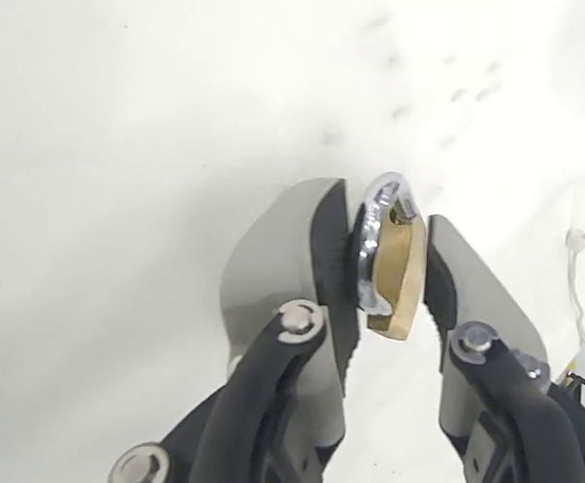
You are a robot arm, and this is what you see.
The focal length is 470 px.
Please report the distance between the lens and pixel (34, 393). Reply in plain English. That's 5.1 inches.
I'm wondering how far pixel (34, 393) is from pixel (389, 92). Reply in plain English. Roughly 5.2 inches in a straight line.
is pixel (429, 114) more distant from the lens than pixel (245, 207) Yes
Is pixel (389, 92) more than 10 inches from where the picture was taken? No
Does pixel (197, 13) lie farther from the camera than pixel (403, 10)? No
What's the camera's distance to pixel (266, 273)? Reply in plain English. Maybe 4.0 inches.
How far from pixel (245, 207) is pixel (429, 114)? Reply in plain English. Roughly 3.1 inches.
